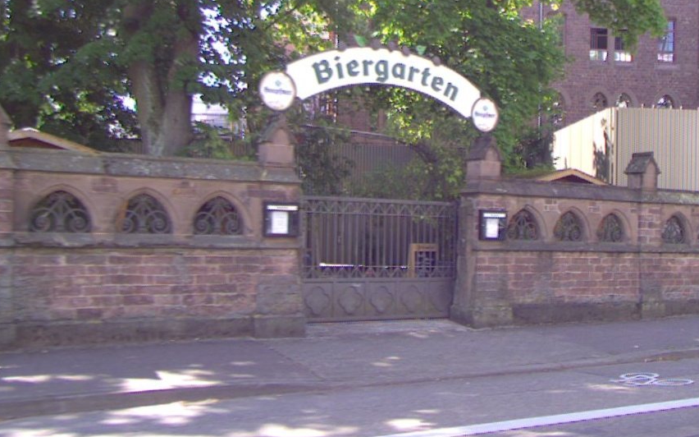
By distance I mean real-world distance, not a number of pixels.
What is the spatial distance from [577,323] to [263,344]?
5.21m

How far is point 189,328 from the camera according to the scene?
10553 mm

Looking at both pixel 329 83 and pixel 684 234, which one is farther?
pixel 684 234

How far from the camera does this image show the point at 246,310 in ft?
35.8

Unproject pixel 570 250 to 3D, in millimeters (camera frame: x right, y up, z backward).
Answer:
(3772, -521, -13484)

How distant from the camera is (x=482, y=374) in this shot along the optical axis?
8.97 meters

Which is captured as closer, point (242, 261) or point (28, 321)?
point (28, 321)

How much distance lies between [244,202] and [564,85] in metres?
31.6

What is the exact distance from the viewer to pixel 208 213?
11711 mm

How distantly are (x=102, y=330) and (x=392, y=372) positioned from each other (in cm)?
368

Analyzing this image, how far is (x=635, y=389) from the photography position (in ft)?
26.1

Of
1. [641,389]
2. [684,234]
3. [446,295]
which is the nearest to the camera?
[641,389]

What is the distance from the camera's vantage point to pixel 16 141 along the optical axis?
11419 mm

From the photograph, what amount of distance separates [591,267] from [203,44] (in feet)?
25.3

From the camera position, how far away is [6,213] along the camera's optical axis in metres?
9.69

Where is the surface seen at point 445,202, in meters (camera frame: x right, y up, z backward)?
(1.65, 0.26, -13.63)

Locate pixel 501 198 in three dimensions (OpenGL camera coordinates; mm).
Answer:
(2461, 310, -12857)

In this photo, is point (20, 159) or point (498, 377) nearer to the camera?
point (498, 377)

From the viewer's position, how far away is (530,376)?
343 inches

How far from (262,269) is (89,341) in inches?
92.7

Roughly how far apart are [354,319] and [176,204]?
10.5 ft

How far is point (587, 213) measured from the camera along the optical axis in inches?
539

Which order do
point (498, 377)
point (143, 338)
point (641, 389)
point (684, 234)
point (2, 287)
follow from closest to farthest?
point (641, 389) < point (498, 377) < point (2, 287) < point (143, 338) < point (684, 234)
